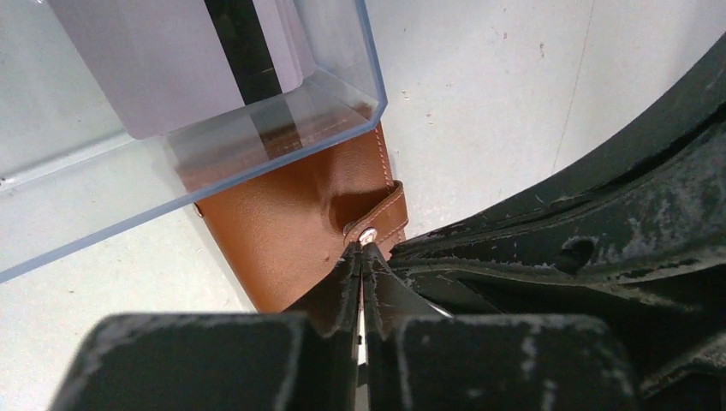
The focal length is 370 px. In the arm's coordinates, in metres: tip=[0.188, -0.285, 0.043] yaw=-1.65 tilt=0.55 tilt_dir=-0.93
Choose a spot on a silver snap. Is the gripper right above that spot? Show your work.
Silver snap: pixel (369, 231)
Going straight down, the gripper lands at: (344, 229)
Error right in the picture ~ 0.011 m
Error up in the picture ~ -0.003 m
Picture right, in the arm's axes = (cos(yaw), sin(yaw)) = (cos(-1.65), sin(-1.65)) = (-0.079, -0.997)
Picture up, in the arm's axes = (-sin(yaw), cos(yaw)) = (0.997, -0.079)
Move = error right * picture right + error up * picture up = 0.011 * (-0.079, -0.997) + (-0.003) * (0.997, -0.079) = (-0.004, -0.011) m
New position = tip + move = (0.188, -0.285) + (-0.004, -0.011) = (0.184, -0.296) m
Distance to move = sqrt((-0.004)**2 + (-0.011)**2) = 0.012 m
Lined up (within 0.02 m)? 0.012 < 0.02, so yes
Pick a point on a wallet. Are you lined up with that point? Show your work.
Wallet: pixel (283, 220)
Going straight down, the gripper lands at: (344, 229)
Error right in the picture ~ -0.025 m
Error up in the picture ~ 0.010 m
Picture right, in the arm's axes = (cos(yaw), sin(yaw)) = (cos(-1.65), sin(-1.65)) = (-0.079, -0.997)
Picture up, in the arm's axes = (-sin(yaw), cos(yaw)) = (0.997, -0.079)
Move = error right * picture right + error up * picture up = -0.025 * (-0.079, -0.997) + 0.010 * (0.997, -0.079) = (0.012, 0.024) m
New position = tip + move = (0.188, -0.285) + (0.012, 0.024) = (0.200, -0.261) m
Distance to move = sqrt(0.012**2 + 0.024**2) = 0.027 m
Lined up (within 0.02 m)? 0.027 >= 0.02, so no
